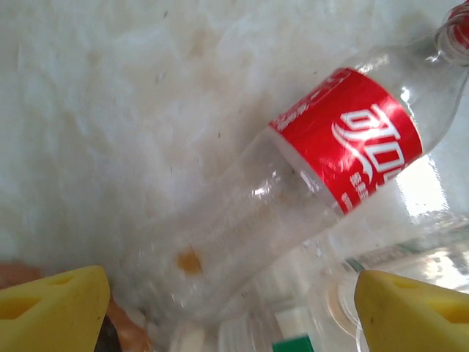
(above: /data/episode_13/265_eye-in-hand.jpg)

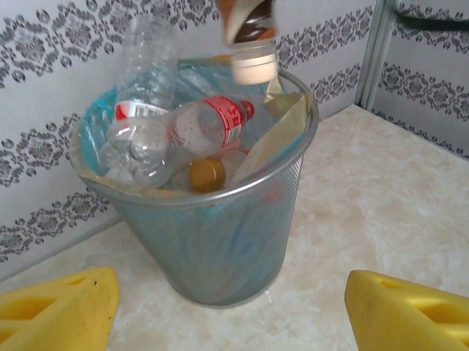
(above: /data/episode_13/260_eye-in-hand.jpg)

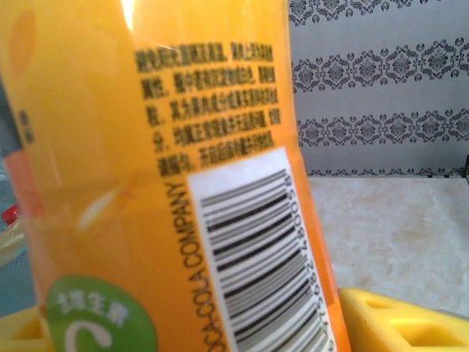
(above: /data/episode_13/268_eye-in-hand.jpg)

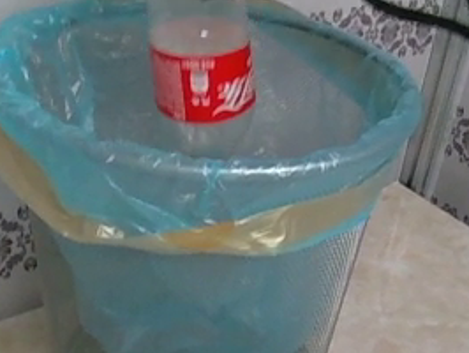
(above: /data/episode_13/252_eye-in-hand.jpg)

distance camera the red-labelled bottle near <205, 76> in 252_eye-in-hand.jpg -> 42.0cm
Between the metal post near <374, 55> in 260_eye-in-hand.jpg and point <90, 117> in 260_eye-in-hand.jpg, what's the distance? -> 69.5cm
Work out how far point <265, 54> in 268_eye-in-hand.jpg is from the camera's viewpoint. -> 6.3cm
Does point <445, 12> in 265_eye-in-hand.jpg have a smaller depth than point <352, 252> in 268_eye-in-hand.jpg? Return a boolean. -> true
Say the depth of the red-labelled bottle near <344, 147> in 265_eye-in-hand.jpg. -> 12.2cm
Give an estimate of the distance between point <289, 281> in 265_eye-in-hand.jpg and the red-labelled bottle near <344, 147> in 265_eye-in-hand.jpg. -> 9.9cm
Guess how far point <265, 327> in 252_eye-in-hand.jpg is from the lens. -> 43.0cm
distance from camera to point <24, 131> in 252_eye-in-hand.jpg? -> 36.3cm
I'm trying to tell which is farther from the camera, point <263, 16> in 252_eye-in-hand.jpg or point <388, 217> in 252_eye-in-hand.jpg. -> point <388, 217> in 252_eye-in-hand.jpg
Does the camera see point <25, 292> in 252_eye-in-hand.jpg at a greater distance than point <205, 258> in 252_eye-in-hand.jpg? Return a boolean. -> true
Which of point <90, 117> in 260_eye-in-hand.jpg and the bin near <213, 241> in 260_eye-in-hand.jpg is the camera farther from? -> point <90, 117> in 260_eye-in-hand.jpg
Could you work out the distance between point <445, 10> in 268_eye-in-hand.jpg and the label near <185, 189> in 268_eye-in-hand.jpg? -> 66.3cm
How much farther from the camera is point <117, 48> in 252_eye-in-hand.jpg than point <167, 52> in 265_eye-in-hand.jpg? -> 32.6cm
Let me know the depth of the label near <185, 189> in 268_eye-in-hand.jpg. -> 5.3cm
